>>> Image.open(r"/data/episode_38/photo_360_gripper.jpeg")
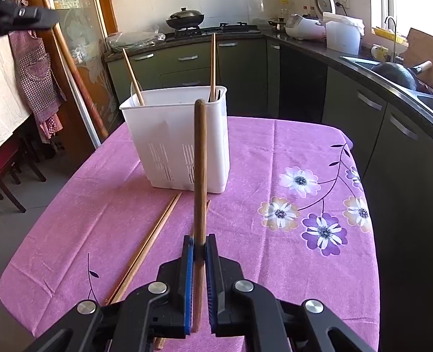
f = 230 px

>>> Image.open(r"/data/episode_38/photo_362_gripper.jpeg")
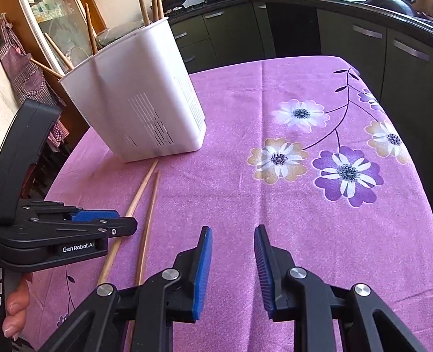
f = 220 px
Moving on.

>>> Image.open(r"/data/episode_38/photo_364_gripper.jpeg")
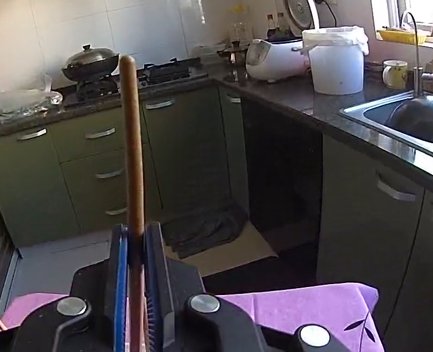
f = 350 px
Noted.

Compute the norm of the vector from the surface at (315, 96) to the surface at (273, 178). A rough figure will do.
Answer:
approx. 39 centimeters
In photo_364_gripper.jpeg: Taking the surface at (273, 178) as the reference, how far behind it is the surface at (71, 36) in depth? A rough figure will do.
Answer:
approx. 46 centimeters
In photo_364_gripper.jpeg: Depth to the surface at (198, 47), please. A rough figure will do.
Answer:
approx. 219 centimeters
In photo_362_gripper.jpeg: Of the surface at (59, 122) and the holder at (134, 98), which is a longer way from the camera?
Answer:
the surface at (59, 122)
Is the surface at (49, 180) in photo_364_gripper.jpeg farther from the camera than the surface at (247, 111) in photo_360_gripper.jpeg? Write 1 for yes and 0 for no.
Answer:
0
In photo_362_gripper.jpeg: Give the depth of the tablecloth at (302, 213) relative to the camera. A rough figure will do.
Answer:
approx. 17 centimeters
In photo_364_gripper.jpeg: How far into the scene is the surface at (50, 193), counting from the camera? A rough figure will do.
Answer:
approx. 170 centimeters
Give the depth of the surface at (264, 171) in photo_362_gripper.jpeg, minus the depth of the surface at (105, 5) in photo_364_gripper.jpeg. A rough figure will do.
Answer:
-169 centimeters
